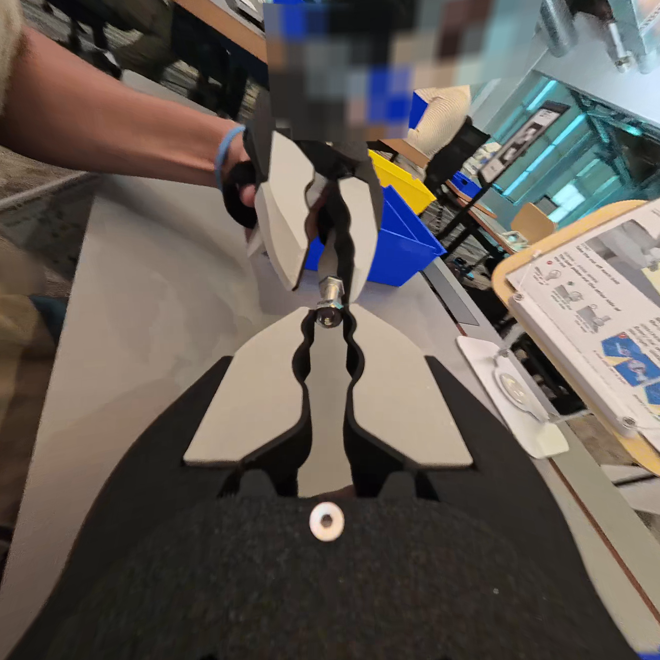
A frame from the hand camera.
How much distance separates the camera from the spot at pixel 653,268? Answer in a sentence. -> The spot at pixel 653,268 appears at a camera distance of 0.361 m.
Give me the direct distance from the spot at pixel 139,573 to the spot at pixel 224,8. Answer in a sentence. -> The distance from the spot at pixel 139,573 to the spot at pixel 224,8 is 0.822 m.
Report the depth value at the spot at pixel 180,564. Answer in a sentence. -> The depth of the spot at pixel 180,564 is 0.044 m.
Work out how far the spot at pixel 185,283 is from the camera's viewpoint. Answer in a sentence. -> The depth at the spot at pixel 185,283 is 0.280 m.
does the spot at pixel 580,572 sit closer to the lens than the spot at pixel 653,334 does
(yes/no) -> yes
